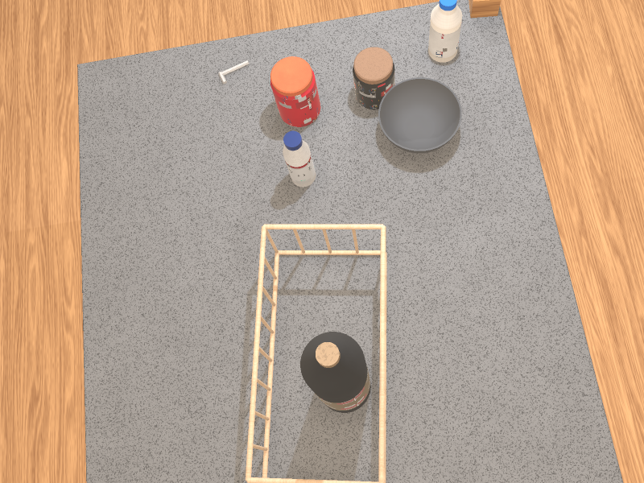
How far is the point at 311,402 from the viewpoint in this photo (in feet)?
3.859

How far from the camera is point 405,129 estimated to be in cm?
131.4

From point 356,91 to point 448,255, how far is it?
0.347 meters

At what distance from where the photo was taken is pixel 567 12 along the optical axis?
2.413m

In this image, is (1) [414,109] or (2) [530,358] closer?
(2) [530,358]

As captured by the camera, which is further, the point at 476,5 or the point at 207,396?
the point at 476,5

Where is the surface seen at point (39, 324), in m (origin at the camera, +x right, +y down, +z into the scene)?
(-0.888, 0.260, 2.242)

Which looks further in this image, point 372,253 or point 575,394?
point 372,253

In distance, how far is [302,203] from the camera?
129.2cm

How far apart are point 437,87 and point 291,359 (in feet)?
1.809

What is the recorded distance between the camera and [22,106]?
2.507 m

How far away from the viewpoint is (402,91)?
1.303m

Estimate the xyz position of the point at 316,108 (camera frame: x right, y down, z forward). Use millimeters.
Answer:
(-10, -245, 1311)

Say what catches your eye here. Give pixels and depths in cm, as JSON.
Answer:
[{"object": "bottle", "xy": [444, 30], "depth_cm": 126.2}, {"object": "hex key", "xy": [230, 70], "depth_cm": 138.9}]

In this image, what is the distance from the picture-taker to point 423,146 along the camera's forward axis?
129.5cm

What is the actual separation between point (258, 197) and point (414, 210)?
28.5 cm

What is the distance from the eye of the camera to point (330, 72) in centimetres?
137.3

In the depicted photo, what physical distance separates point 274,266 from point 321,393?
1.154ft
